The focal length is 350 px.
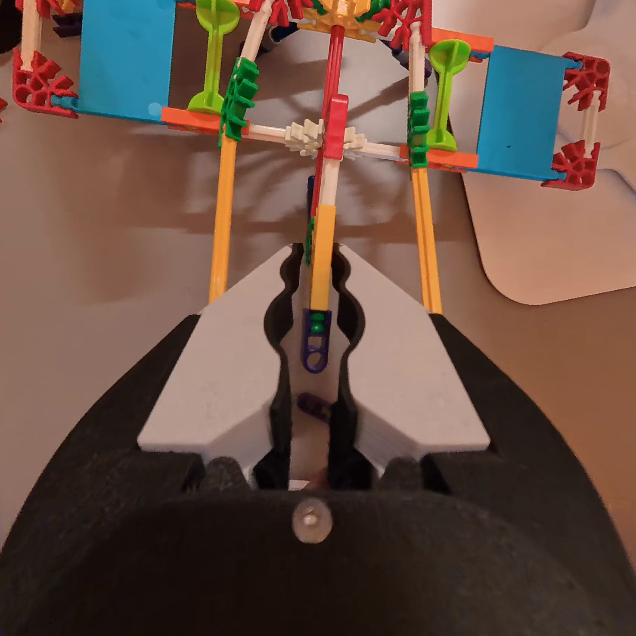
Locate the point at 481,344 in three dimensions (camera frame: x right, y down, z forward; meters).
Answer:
(0.096, 0.013, 0.207)

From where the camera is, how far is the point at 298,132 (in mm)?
137

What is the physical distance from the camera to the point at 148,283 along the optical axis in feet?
0.665

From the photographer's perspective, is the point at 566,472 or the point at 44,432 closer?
the point at 566,472

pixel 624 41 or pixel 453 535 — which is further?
pixel 624 41

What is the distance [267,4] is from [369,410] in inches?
5.88

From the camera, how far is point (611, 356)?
0.208 meters

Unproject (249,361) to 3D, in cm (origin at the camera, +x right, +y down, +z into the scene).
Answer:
(-1.6, 0.9, 8.1)

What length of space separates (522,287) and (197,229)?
195mm

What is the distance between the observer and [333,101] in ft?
0.402

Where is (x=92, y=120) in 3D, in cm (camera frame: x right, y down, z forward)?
(-13.8, -12.1, 19.7)

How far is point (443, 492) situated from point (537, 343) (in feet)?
0.594

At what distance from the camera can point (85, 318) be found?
0.666 feet

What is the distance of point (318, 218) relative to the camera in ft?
0.416

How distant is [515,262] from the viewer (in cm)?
20.2

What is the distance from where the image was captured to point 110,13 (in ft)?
0.428

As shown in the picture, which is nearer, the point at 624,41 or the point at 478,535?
the point at 478,535

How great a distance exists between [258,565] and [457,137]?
225mm

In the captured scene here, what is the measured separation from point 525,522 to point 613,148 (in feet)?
0.780

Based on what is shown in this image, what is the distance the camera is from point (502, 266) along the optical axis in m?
0.202

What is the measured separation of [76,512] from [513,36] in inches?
11.51
